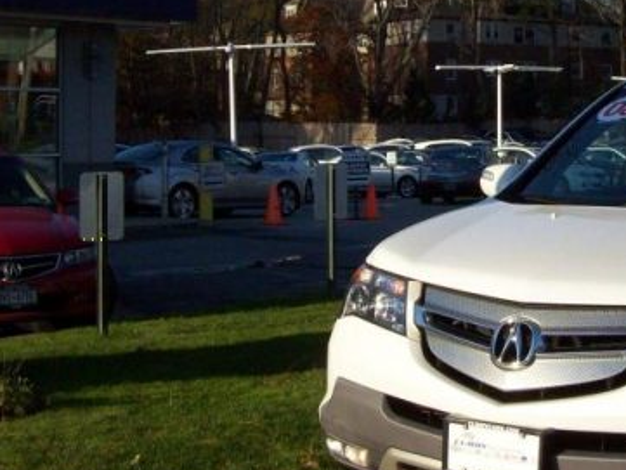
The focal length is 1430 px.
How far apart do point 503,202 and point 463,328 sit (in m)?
1.35

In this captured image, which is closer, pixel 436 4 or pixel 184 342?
pixel 184 342

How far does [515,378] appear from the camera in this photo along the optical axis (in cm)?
437

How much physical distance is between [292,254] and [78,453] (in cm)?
1153

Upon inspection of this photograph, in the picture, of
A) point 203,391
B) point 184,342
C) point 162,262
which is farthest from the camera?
point 162,262

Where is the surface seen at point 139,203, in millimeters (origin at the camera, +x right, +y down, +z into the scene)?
(-3341, -614, 27974)

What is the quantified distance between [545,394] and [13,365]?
511 centimetres

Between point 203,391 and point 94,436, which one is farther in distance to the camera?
point 203,391

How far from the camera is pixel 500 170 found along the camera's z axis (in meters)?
6.42

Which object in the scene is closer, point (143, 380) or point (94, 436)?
point (94, 436)

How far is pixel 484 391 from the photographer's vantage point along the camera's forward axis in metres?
4.43

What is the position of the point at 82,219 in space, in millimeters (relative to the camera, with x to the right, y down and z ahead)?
(-1679, -119, 10606)

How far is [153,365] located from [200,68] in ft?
203

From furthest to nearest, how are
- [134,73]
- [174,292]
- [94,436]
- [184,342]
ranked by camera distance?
[134,73] > [174,292] > [184,342] > [94,436]

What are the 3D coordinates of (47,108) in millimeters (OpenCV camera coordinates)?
(-4394, -2113, 24045)

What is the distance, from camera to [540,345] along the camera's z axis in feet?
14.3

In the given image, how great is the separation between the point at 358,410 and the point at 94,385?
3.83 m

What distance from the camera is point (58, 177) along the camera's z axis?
24.2m

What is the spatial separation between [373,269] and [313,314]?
21.1 ft

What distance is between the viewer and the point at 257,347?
32.0 ft

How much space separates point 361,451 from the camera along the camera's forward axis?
4835 millimetres

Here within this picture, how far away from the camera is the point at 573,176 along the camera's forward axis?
19.3ft

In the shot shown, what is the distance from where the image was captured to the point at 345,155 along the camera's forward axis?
123 feet
